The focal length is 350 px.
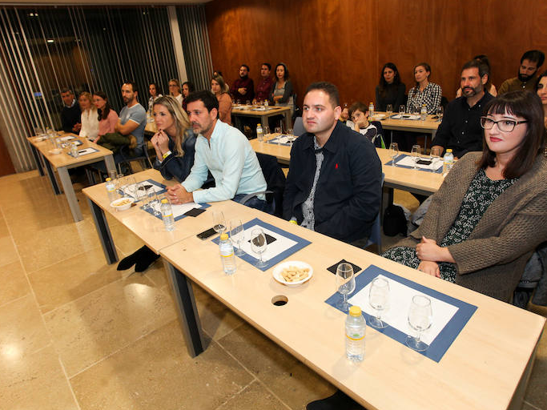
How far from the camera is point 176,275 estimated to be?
201cm

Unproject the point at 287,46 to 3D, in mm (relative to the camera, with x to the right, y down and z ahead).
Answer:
(290, -3401, 7499)

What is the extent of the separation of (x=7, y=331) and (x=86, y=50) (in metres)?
6.66

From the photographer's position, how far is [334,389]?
1.94 metres

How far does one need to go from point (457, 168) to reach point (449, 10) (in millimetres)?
4461

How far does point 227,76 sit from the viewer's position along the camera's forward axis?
9.11 metres

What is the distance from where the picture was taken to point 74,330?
2.60 metres

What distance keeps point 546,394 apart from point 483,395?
4.21 ft

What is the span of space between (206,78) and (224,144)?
24.9ft

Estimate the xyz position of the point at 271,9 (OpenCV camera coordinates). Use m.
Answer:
(-0.03, -4.14, 7.39)

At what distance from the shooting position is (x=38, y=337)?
2.56 meters

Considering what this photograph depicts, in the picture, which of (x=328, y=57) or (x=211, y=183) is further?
(x=328, y=57)

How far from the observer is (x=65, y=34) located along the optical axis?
7058mm

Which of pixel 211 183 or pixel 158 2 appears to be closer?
pixel 211 183

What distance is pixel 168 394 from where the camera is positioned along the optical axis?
2042 mm

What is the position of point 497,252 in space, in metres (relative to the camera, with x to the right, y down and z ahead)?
(1.02, 0.22, 1.62)

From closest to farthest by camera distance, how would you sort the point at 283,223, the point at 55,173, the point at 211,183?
the point at 283,223, the point at 211,183, the point at 55,173

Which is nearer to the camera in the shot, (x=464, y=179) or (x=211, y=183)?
(x=464, y=179)

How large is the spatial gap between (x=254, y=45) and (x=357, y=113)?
18.2ft

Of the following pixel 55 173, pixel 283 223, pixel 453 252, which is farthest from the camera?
pixel 55 173

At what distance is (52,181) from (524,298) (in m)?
5.90

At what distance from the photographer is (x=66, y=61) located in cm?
716

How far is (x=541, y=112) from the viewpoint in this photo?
62.0 inches
